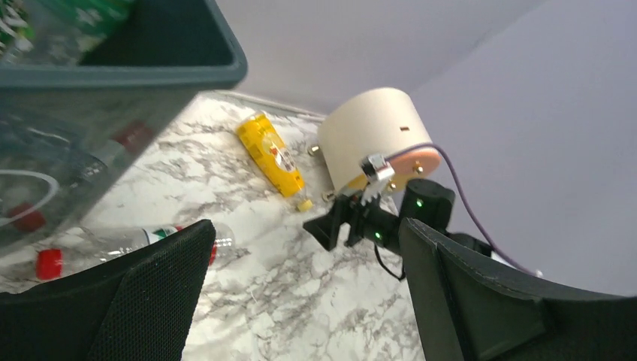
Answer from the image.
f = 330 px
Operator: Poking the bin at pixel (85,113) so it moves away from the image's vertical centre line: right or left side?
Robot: right
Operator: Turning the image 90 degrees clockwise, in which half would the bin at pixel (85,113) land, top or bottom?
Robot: top
